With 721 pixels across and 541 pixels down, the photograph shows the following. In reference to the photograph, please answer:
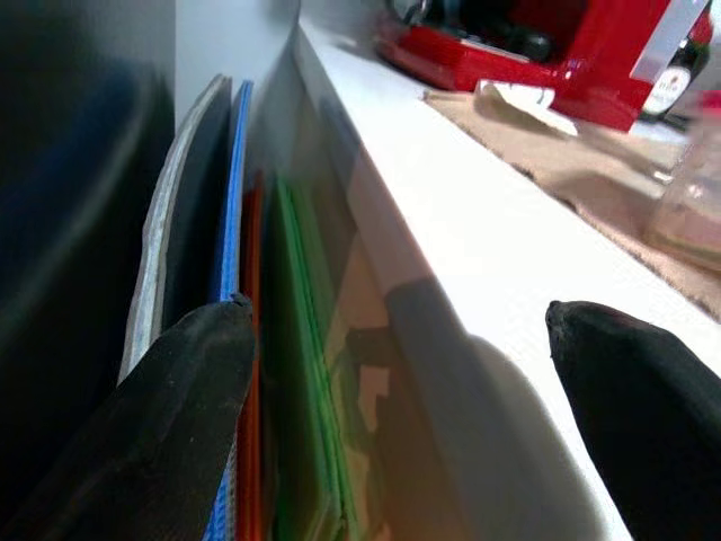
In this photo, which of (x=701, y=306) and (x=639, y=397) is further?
(x=701, y=306)

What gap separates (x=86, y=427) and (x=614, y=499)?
8.7 cm

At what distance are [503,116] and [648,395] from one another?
0.339 m

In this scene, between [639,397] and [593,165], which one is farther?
[593,165]

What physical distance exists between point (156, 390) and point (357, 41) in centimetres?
51.8

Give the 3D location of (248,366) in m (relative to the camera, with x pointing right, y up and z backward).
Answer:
(-0.025, -0.021, -0.099)

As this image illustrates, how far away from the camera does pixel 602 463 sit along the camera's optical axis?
8.1 centimetres

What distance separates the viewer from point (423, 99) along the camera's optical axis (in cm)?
36.5

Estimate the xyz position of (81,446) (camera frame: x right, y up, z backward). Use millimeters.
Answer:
(-37, -23, -59)

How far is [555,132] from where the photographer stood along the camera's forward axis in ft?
1.196

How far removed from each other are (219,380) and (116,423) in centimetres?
2.1

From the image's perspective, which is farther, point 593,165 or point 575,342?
point 593,165

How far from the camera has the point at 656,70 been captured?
1.428 feet

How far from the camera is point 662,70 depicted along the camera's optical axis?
0.438 metres

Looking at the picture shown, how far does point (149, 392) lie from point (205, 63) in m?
0.570

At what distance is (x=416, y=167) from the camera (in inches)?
9.45

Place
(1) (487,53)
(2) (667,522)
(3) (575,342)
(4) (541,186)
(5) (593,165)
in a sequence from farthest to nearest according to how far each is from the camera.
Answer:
1. (1) (487,53)
2. (5) (593,165)
3. (4) (541,186)
4. (3) (575,342)
5. (2) (667,522)

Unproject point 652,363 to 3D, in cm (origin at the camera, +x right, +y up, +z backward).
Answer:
(4.5, -1.4, -6.9)

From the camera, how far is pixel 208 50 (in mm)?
538

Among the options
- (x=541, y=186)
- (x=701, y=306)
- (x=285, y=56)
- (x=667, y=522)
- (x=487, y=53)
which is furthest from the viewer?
(x=285, y=56)

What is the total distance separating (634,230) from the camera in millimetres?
225

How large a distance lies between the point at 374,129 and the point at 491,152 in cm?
8.0

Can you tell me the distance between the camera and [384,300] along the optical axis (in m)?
0.196
